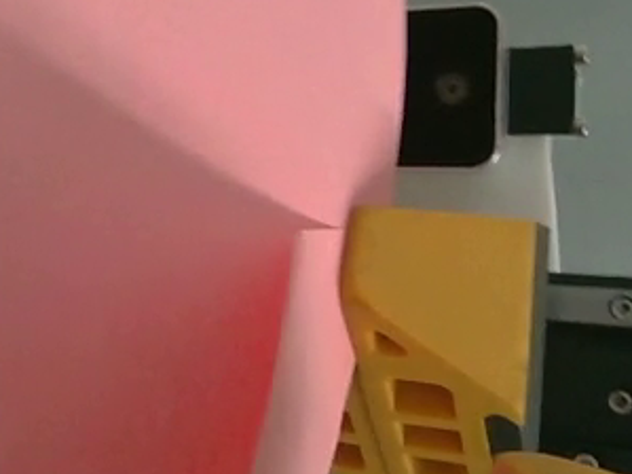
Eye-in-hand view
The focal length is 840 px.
Which is nearer in depth, pixel (533, 293) or pixel (622, 352)? Use a full sentence.
=> Between pixel (533, 293) and pixel (622, 352), the one that comes first in depth is pixel (533, 293).
Along the viewing direction, how far away is pixel (440, 79)? Round it. Use a full sentence.
=> In this image, the depth of pixel (440, 79) is roughly 22 centimeters.
How far back from the lens is pixel (573, 60)? Round it. Use a full sentence.
=> Seen from the camera, pixel (573, 60) lies at a depth of 21 centimeters.
Tell me the distance from the viewpoint to pixel (305, 352). Round it. Use a full sentence.
=> From the lens, pixel (305, 352) is about 13 centimeters away.
